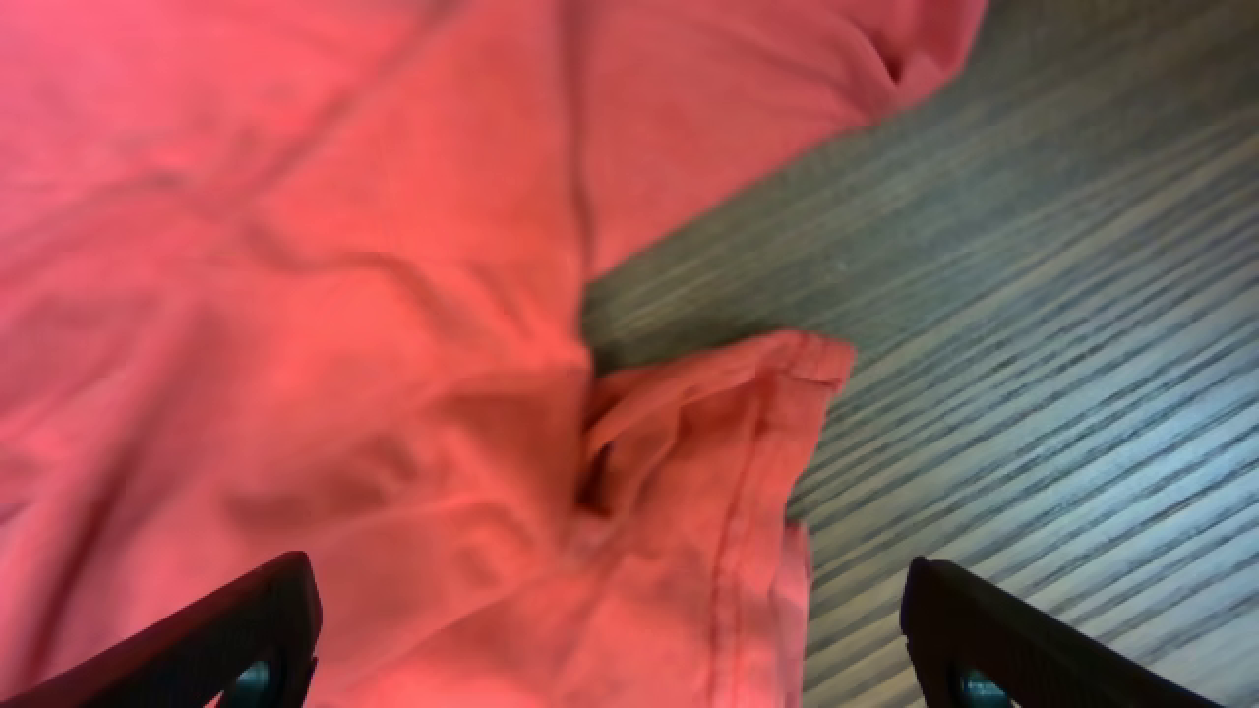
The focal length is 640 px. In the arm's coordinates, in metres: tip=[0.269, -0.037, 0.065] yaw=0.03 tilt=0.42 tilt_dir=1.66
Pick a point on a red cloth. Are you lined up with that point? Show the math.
Red cloth: pixel (329, 185)
Spot straight below the gripper: (632, 478)
Gap right in the picture ≈ -0.083 m
Gap up in the picture ≈ 0.079 m
Picture right, in the arm's axes = (cos(yaw), sin(yaw)) = (cos(0.03), sin(0.03)) = (1.000, 0.030)
Picture up, in the arm's axes = (-sin(yaw), cos(yaw)) = (-0.030, 1.000)
Move = gap right × picture right + gap up × picture up = -0.083 × (1.000, 0.030) + 0.079 × (-0.030, 1.000) = (-0.085, 0.077) m
Target = tip + move = (0.269, -0.037) + (-0.085, 0.077) = (0.184, 0.040) m
Length of the move = √((-0.085)² + 0.077²) = 0.115 m
Lined up (within 0.02 m)? 0.115 ≥ 0.02, so no
